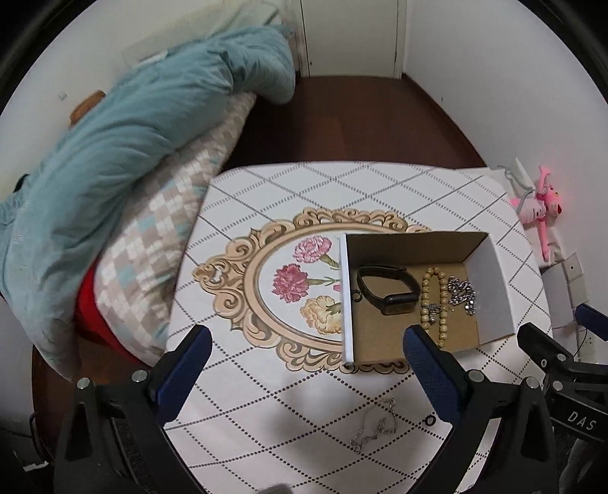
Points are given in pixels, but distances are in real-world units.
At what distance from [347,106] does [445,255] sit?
1417 millimetres

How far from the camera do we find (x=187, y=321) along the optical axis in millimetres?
260

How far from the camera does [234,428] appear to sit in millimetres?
198

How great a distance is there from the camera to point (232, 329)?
254 mm

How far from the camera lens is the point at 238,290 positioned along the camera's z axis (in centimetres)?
27.6

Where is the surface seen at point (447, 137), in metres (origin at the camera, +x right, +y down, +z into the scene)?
(0.850, -0.732, 1.082)

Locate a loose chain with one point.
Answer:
(374, 426)

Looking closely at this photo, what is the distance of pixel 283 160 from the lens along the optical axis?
1035 millimetres

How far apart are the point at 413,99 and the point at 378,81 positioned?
1.375 feet

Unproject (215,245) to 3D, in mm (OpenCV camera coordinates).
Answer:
(-127, -19, 310)

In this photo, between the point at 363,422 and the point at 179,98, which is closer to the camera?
the point at 363,422

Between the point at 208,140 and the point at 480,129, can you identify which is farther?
the point at 480,129

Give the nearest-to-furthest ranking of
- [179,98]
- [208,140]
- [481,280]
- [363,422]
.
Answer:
[363,422] < [481,280] < [179,98] < [208,140]

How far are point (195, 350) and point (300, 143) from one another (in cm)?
118.0

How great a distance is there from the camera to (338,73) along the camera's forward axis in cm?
158.4

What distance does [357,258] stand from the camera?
25.1cm

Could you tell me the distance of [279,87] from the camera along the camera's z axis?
722 millimetres

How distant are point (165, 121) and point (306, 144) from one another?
887 millimetres
